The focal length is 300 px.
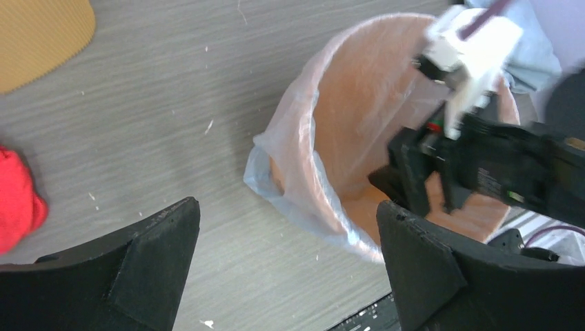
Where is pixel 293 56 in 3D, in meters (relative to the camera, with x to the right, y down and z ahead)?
(0.002, -0.189, 0.505)

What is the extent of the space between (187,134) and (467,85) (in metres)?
0.37

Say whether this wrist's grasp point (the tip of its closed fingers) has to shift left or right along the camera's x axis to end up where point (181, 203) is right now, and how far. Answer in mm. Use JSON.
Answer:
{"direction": "left", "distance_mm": 46}

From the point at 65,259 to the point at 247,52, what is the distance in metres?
0.46

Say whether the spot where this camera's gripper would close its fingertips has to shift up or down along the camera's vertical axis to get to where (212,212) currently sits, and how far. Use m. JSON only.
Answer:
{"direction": "down", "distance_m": 0.051}

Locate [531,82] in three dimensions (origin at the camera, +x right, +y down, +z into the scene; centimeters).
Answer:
(48.8, -17.3, 60.1)

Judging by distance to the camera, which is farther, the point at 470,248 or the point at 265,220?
the point at 265,220

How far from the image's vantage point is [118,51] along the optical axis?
42.9cm

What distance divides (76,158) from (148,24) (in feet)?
0.72

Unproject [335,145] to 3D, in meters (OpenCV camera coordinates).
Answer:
(0.062, -0.032, 0.426)

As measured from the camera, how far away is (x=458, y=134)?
212 millimetres

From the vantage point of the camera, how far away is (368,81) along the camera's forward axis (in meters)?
0.34

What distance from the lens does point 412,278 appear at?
0.10 metres

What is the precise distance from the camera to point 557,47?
609 mm

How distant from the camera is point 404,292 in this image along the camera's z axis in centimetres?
11.2

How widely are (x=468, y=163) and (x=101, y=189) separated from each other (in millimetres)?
442

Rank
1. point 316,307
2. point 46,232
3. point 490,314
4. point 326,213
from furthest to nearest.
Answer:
point 316,307 > point 46,232 > point 326,213 > point 490,314

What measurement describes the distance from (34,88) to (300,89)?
0.39 metres

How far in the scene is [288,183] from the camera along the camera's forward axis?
275mm

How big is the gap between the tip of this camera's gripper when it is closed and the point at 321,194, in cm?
9.1

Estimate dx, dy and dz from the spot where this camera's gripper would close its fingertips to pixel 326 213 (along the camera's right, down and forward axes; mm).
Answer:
(30, 19, 91)

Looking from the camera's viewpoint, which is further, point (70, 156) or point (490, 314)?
point (70, 156)

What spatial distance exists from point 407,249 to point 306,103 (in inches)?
6.12

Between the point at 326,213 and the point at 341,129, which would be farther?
the point at 341,129

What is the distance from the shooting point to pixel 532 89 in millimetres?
613

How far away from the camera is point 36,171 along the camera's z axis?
1.284 ft

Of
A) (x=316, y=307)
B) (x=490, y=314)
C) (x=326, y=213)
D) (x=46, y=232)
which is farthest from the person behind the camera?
(x=316, y=307)
